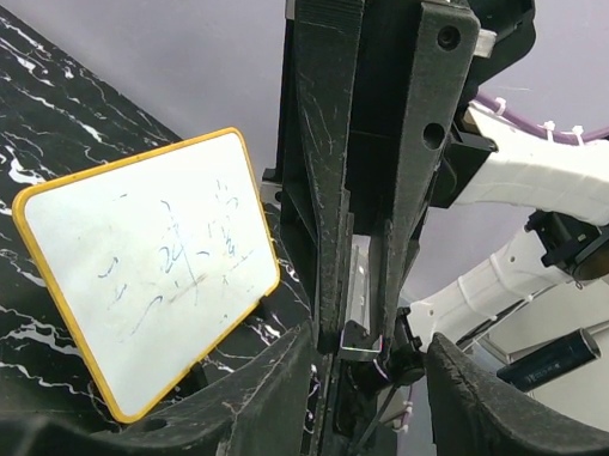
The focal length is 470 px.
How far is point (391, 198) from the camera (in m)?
0.170
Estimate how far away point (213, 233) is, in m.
0.519
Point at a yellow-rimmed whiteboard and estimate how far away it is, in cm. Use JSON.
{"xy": [147, 266], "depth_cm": 43.0}
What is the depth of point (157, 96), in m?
0.714
